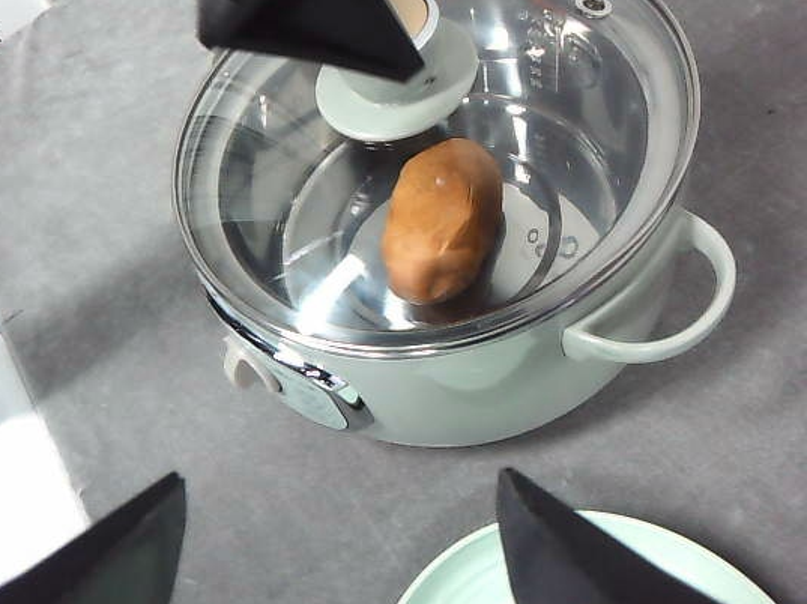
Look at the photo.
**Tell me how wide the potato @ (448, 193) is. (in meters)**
That'd be about 0.055 m.

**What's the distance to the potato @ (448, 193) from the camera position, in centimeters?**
About 33.7 cm from the camera.

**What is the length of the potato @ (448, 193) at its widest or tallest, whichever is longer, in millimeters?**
It measures roughly 89 mm.

